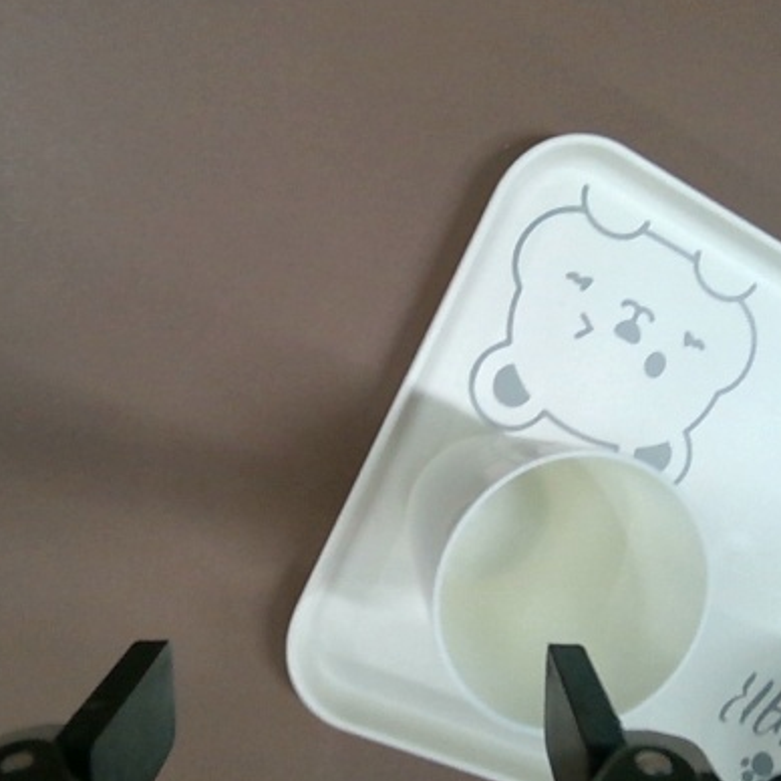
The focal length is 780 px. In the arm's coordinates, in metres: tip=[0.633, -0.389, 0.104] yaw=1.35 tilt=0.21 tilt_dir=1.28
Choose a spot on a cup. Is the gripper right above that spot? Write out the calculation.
Cup: at (568, 590)
Spot straight below the gripper: (313, 560)
Gap right in the picture ≈ 0.082 m
Gap up in the picture ≈ -0.011 m
Picture right, in the arm's axes = (cos(yaw), sin(yaw)) = (cos(1.35), sin(1.35)) = (0.219, 0.976)
Picture up, in the arm's axes = (-sin(yaw), cos(yaw)) = (-0.976, 0.219)
Move = gap right × picture right + gap up × picture up = 0.082 × (0.219, 0.976) + (-0.011) × (-0.976, 0.219) = (0.029, 0.078) m
Target = tip + move = (0.633, -0.389) + (0.029, 0.078) = (0.662, -0.311) m
Distance to move = √(0.029² + 0.078²) = 0.083 m
Lined up (within 0.02 m)? 0.083 ≥ 0.02, so no
